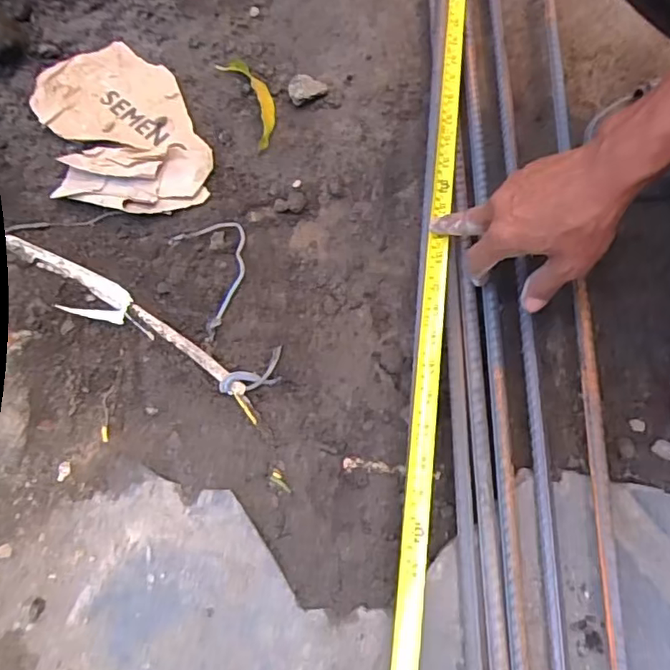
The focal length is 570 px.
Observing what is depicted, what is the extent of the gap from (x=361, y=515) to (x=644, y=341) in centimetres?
29.2

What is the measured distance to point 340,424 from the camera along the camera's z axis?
0.50 meters

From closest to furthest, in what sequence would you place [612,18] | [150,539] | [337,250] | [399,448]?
[150,539] → [399,448] → [337,250] → [612,18]

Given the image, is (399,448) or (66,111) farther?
(66,111)

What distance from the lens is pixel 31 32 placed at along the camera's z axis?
0.61 m

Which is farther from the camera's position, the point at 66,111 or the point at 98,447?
the point at 66,111

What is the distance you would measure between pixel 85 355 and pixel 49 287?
7.0cm

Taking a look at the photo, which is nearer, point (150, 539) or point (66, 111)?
point (150, 539)

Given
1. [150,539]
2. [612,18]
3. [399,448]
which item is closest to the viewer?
[150,539]

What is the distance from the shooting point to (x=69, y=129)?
1.874 ft

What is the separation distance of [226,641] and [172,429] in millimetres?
164

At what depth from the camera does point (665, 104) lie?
0.32 metres

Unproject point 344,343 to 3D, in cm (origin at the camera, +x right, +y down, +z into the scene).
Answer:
(0.9, 0.8, 52.6)

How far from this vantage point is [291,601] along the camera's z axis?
42.6 centimetres

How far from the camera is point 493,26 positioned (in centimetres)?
61.4

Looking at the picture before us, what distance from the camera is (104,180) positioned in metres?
0.55

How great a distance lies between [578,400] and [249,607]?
0.32m

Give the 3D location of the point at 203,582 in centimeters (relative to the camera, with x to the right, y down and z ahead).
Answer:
(-9.9, 18.7, 43.0)

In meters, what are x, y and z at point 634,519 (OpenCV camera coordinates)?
(0.229, 0.141, 0.435)

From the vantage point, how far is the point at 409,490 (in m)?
0.43

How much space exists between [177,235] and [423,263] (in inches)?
9.01

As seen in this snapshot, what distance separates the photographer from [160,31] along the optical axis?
2.095ft

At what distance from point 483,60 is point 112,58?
0.40m
